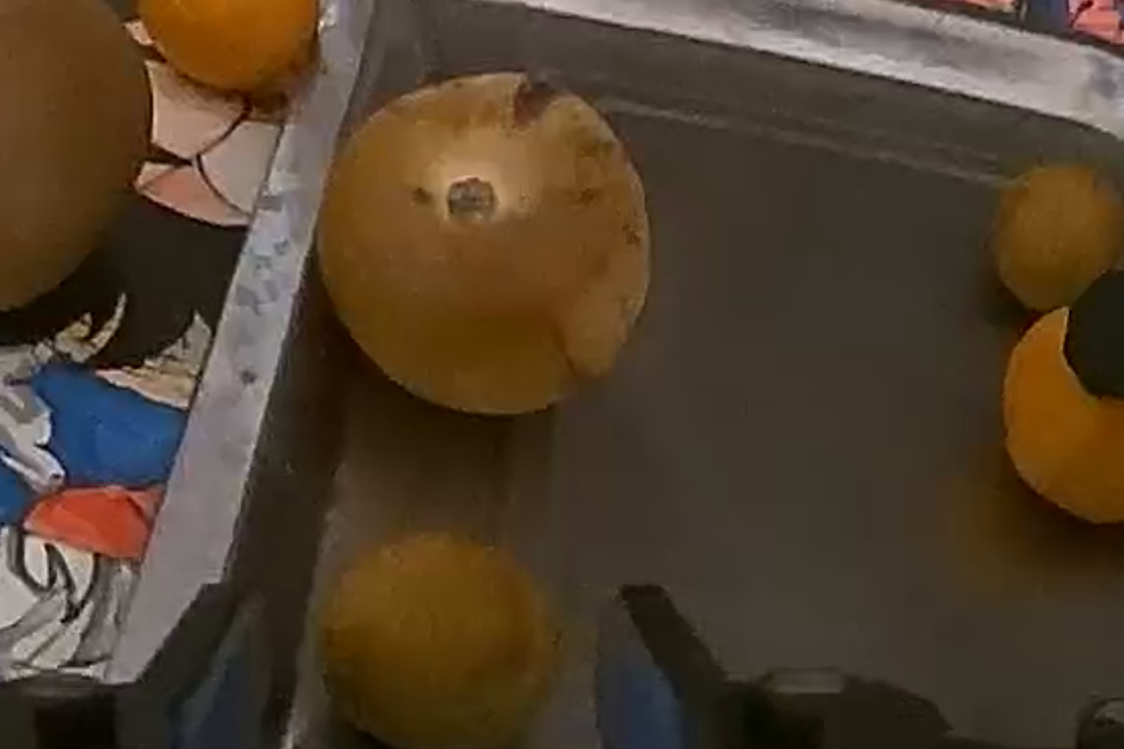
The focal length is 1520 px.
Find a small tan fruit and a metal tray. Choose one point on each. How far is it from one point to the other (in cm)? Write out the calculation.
Small tan fruit: pixel (439, 643), depth ≈ 17.3 cm
Metal tray: pixel (827, 21), depth ≈ 33.3 cm
Offset across the image ≈ 13.2 cm
Depth offset = 33.3 - 17.3 = 16.0 cm
Straight-line distance = sqrt(offset across the image^2 + depth offset^2) = sqrt(13.2^2 + 16.0^2) = 20.7 cm
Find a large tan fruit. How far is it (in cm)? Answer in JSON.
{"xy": [484, 241], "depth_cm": 21.2}
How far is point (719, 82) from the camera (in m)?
0.318
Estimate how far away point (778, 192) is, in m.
0.291
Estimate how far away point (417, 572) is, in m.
0.178
